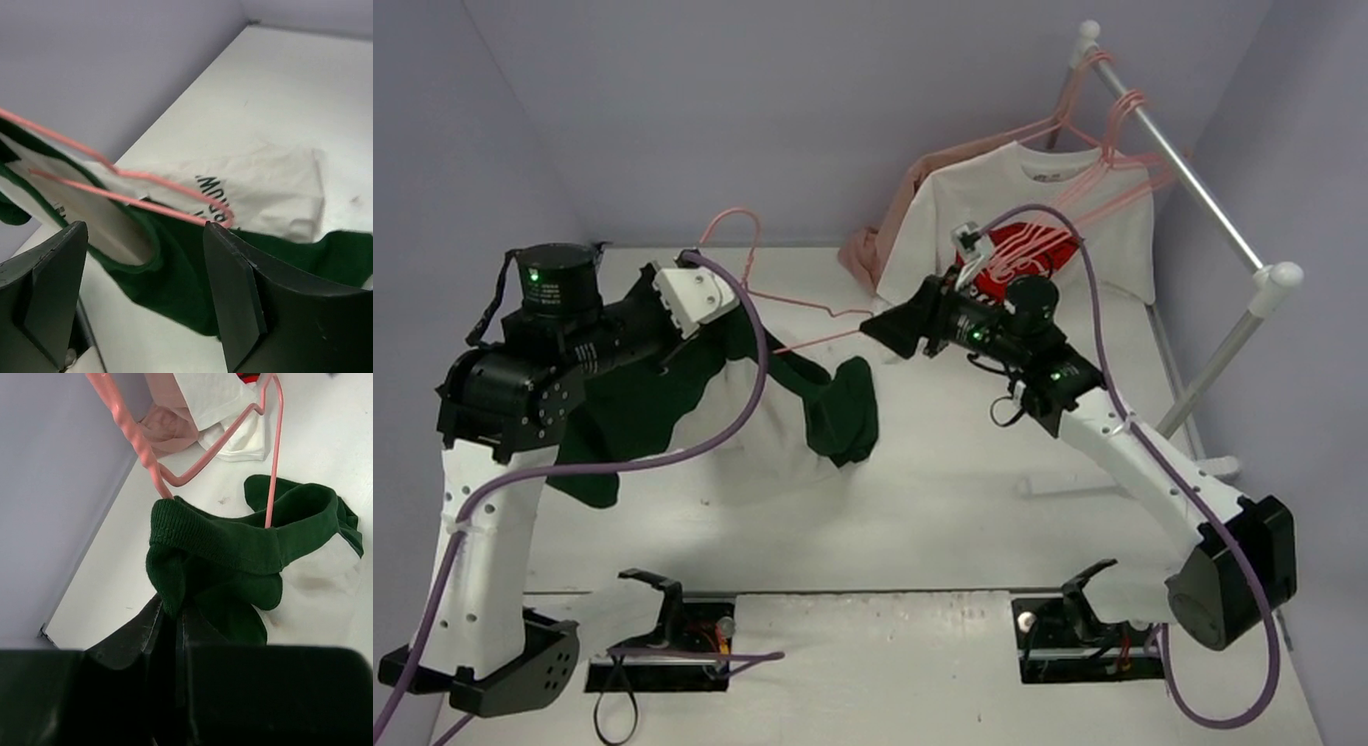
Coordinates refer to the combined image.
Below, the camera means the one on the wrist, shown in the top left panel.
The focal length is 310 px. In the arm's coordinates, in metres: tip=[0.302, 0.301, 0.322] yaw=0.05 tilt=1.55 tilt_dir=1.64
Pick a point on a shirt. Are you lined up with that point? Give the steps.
Shirt: at (263, 186)
Where the gripper would land if it went straight down: (300, 349)
Offset right in the picture ~ 0.015 m (as if seen from straight overhead; perspective puts the point's pixel left of the landing spot)
Offset up in the picture ~ 0.231 m
Picture right, in the arm's axes = (cos(yaw), sin(yaw)) = (cos(0.05), sin(0.05)) = (0.999, 0.050)
Picture up, in the arm's axes = (-sin(yaw), cos(yaw)) = (-0.050, 0.999)
Move = offset right * picture right + offset up * picture up = 0.015 * (0.999, 0.050) + 0.231 * (-0.050, 0.999) = (0.003, 0.232) m
Goal = tip + move = (0.302, 0.301) + (0.003, 0.232) = (0.305, 0.533) m
Length of the move = sqrt(0.003**2 + 0.232**2) = 0.232 m
Lined up (within 0.02 m)? 0.232 >= 0.02, so no
